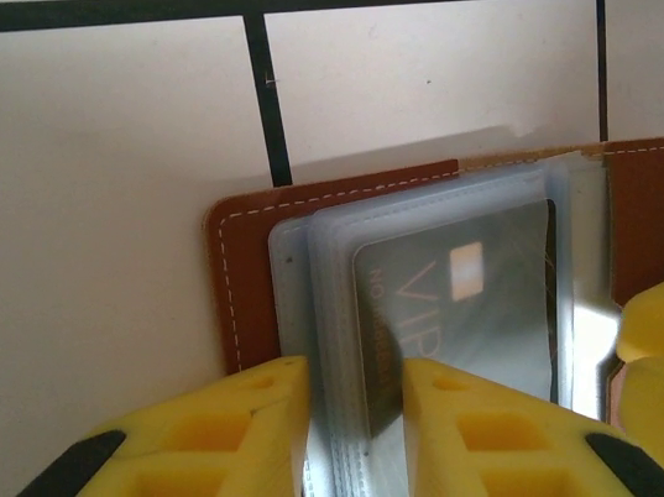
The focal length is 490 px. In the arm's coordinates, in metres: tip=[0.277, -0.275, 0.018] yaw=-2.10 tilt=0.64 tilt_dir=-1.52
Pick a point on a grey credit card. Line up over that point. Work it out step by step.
Grey credit card: at (471, 287)
Where the gripper would land: (353, 381)
Gap right in the picture: about 0.028 m
Gap up in the picture: about 0.015 m
Picture right, in the arm's axes = (cos(yaw), sin(yaw)) = (cos(-2.10), sin(-2.10)) = (-0.505, -0.863)
Picture up, in the arm's axes = (-sin(yaw), cos(yaw)) = (0.863, -0.505)
Move = gap right * picture right + gap up * picture up = 0.028 * (-0.505, -0.863) + 0.015 * (0.863, -0.505) = (-0.001, -0.032) m
New position = tip + move = (0.277, -0.275) + (-0.001, -0.032) = (0.276, -0.307) m
Distance to move = sqrt((-0.001)^2 + (-0.032)^2) = 0.032 m
Lined up already (within 0.02 m)? 0.032 >= 0.02, so no
